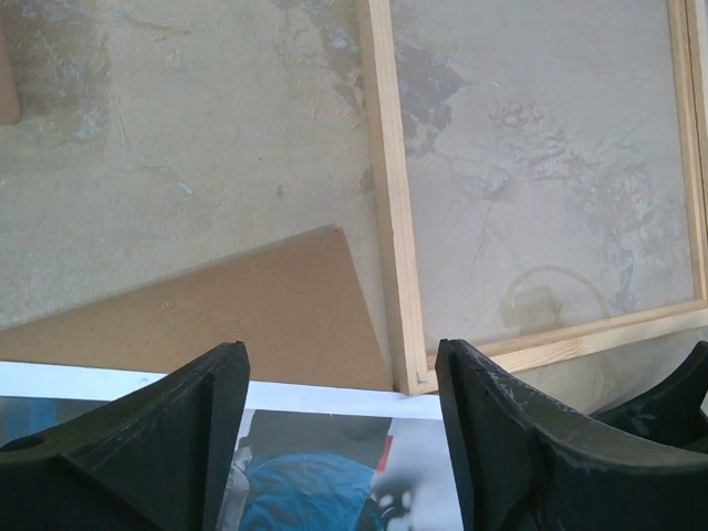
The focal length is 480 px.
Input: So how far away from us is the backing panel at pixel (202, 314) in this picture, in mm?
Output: 267 mm or so.
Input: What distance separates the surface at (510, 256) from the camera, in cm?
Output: It's 34.9 cm away.
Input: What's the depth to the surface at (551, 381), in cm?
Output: Its depth is about 36.0 cm.
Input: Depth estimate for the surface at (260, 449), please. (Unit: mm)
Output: Close to 274 mm.
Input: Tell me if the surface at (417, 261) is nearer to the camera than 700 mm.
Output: Yes.
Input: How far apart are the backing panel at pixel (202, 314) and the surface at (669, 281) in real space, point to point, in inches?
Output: 15.6 in or so.
